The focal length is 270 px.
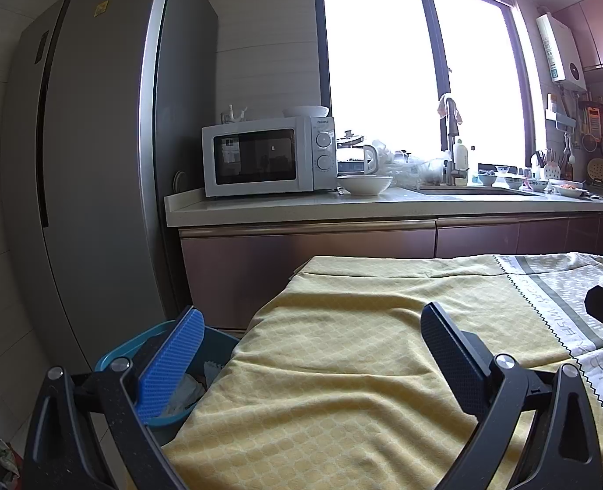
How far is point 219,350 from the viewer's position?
1.260 feet

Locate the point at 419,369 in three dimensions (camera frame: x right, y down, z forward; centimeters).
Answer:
(10.7, 11.7, 21.3)

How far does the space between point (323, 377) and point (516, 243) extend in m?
0.844

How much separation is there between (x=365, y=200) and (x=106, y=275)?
78.6 cm

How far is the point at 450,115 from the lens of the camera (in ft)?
2.886

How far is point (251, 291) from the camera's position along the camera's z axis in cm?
74.6

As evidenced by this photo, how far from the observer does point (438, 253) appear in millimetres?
703

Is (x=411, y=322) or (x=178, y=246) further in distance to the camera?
(x=178, y=246)

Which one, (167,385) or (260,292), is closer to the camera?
(167,385)

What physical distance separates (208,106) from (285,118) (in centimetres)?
47.0

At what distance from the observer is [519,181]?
1027mm

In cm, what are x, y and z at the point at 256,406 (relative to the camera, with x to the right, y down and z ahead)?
(-3.7, 13.1, 18.9)

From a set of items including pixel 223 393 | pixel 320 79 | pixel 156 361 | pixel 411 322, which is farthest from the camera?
pixel 320 79

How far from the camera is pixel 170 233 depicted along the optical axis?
71.2cm

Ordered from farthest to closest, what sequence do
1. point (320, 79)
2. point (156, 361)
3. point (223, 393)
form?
point (320, 79), point (223, 393), point (156, 361)

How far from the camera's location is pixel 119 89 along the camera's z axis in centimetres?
50.4

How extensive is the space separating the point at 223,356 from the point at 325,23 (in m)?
1.542

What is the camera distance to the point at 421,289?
362 mm

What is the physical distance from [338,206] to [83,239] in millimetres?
758

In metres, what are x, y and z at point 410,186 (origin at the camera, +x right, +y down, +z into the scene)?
(0.471, -0.252, 1.087)

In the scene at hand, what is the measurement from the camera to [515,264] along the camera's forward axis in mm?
394

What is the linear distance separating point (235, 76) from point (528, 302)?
1350 millimetres

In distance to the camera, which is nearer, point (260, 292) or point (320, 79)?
point (260, 292)
